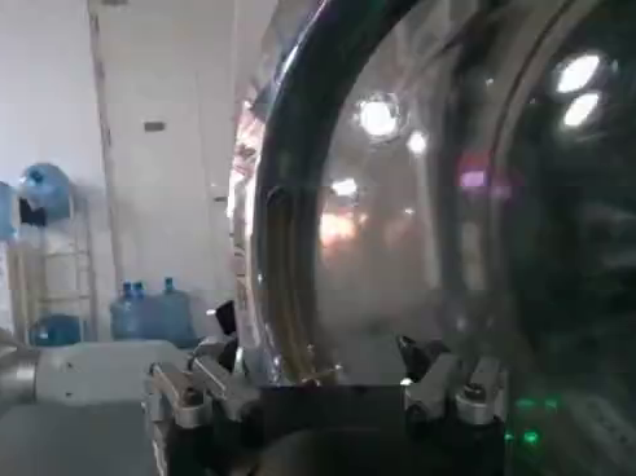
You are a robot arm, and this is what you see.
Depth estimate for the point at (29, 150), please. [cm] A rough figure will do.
307 cm
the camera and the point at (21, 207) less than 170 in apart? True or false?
true
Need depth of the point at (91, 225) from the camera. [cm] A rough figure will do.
314 cm
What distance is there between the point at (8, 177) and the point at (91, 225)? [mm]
664 mm
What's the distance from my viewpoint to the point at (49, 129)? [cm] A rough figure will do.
312 cm
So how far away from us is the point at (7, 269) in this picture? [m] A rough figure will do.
2.62 m
